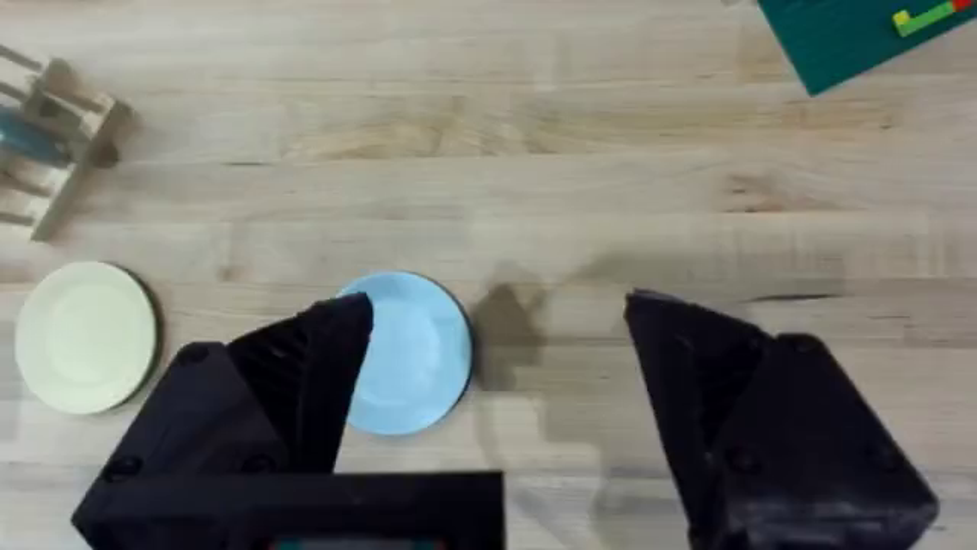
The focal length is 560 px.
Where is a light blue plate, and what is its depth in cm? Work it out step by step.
Position in the image: (408, 352)
Endpoints: (400, 272), (414, 433)
Size in the image = sqrt((414 - 400)**2 + (433 - 272)**2) = 162 px
True size ~ 11.3 cm
Distance = focal length * true size / size in the image = 560 * 11.3 / 162 = 39.1 cm
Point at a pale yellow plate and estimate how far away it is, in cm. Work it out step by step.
Position in the image: (84, 336)
Endpoints: (88, 262), (88, 414)
Size in the image = 414 - 262 = 152 px
True size ~ 11.7 cm
Distance = focal length * true size / size in the image = 560 * 11.7 / 152 = 43.1 cm
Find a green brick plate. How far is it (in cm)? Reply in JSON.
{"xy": [855, 35], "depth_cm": 38.1}
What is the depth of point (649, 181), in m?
0.390
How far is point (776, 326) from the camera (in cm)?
37.4
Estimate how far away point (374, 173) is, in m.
0.414
